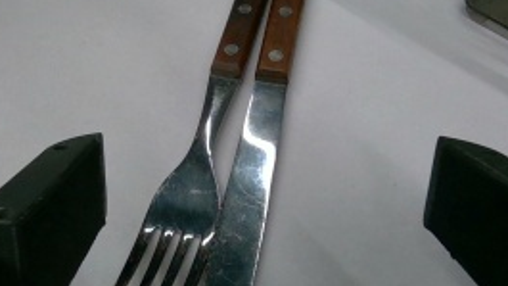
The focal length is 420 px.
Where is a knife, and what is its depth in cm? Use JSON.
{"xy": [242, 215], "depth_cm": 13.3}
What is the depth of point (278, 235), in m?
0.13
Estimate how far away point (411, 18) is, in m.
0.19
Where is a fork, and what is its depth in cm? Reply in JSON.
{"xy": [186, 204], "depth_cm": 13.6}
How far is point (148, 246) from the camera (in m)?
0.13
